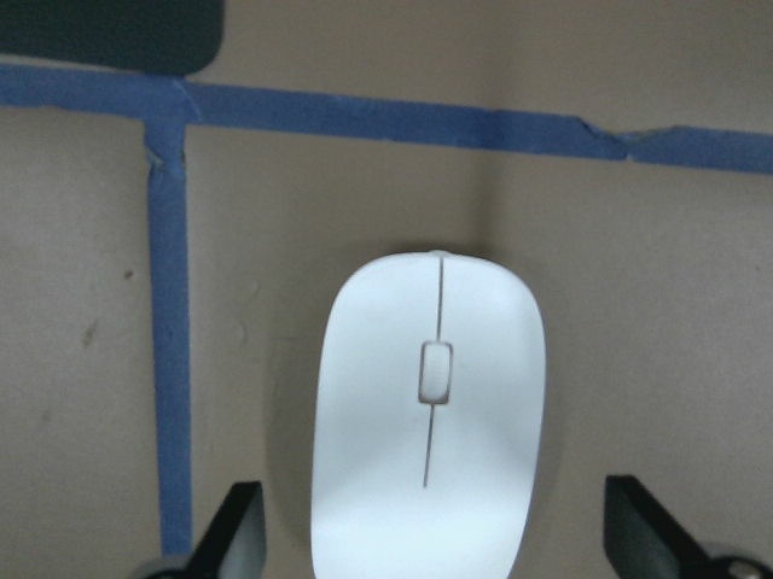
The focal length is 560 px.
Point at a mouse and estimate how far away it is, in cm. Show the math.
Location: (428, 425)
Edges: (317, 412), (541, 422)
Apparent span = sqrt((541 - 317)^2 + (422 - 412)^2) = 224 px
True span ≈ 5.8 cm
Depth = focal length * true span / apparent span = 560 * 5.8 / 224 = 14.5 cm
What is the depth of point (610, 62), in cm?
13.6
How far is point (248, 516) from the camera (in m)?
0.130
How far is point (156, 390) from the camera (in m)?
0.162
